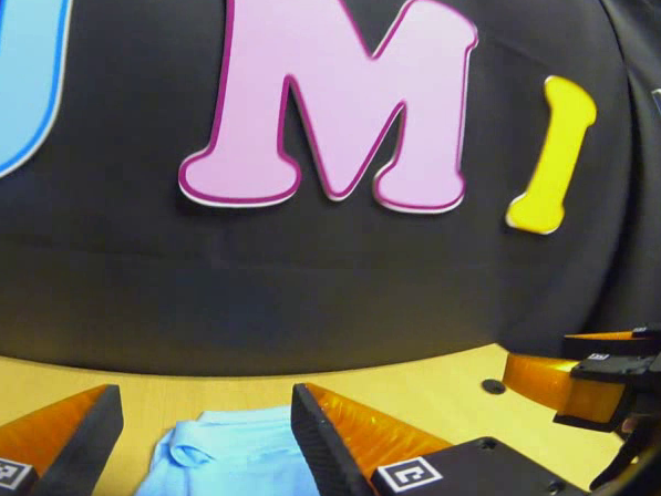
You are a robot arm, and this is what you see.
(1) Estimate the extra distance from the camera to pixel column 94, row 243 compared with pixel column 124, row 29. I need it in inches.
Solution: 3.1 inches.
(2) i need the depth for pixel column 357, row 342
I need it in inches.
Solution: 20.1 inches.
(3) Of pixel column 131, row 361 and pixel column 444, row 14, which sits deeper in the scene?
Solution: Pixel column 131, row 361.
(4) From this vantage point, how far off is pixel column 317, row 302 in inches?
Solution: 17.1 inches.
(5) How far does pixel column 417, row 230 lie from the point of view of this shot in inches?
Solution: 16.8 inches.
